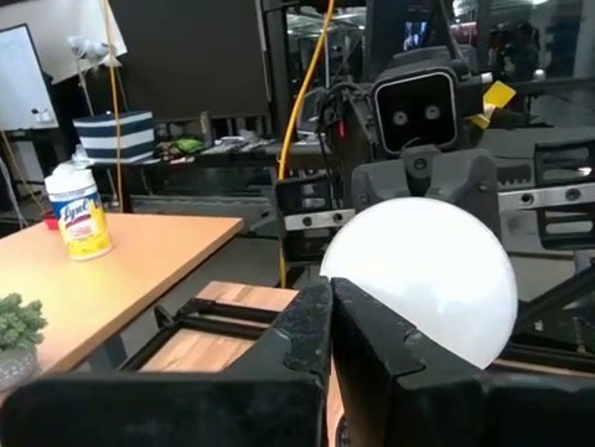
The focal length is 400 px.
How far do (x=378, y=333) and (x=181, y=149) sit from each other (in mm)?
2435

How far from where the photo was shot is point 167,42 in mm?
3313

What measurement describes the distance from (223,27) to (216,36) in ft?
0.300

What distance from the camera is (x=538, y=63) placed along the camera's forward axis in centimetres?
330.8

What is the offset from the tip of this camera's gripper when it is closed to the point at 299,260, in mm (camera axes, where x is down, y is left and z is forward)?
(4, 6, 152)

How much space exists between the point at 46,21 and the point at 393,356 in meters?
4.399

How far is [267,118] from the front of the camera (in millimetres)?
3312

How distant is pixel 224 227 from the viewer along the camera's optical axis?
113.6 centimetres

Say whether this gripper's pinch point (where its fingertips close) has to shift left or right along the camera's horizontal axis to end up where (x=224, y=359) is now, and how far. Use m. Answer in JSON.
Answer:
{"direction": "left", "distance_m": 0.137}

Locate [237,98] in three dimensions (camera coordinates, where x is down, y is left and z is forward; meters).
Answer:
(-1.033, 0.501, 3.320)

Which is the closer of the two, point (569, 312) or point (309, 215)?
point (309, 215)

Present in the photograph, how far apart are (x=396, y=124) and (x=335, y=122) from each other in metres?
0.322

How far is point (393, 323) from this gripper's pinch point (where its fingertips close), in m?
0.035

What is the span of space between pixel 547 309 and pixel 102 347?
71.2 cm

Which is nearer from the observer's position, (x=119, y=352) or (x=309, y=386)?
(x=309, y=386)

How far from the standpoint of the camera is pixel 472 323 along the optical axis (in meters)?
0.120

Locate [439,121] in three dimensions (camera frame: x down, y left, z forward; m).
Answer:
(-0.060, -0.083, 0.236)

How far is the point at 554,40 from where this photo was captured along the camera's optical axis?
126.79 inches

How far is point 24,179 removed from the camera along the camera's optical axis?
11.808 ft

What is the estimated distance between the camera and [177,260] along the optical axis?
0.956 meters

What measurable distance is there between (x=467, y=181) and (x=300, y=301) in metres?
0.153

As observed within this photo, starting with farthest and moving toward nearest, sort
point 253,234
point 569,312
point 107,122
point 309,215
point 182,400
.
1. point 253,234
2. point 107,122
3. point 569,312
4. point 309,215
5. point 182,400

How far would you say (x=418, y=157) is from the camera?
8.88 inches

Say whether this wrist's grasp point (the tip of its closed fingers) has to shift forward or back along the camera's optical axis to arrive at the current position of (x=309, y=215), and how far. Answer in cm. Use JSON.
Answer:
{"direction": "forward", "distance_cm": 14.0}

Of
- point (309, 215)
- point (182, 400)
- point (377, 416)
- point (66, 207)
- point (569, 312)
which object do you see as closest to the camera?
point (182, 400)

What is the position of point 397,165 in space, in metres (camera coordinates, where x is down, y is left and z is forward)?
(-0.032, -0.055, 0.223)
